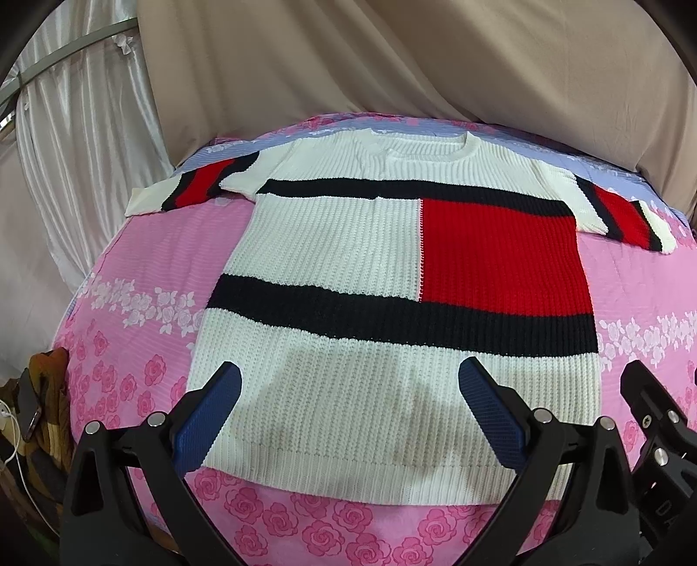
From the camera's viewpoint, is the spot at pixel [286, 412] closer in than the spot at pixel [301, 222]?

yes

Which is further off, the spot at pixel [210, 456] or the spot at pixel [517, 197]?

spot at pixel [517, 197]

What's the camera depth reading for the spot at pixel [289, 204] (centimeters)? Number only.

33.8

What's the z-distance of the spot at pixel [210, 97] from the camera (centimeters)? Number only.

48.9

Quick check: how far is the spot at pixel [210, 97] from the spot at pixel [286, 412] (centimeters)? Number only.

70.9

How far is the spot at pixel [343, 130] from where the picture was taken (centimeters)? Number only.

49.7

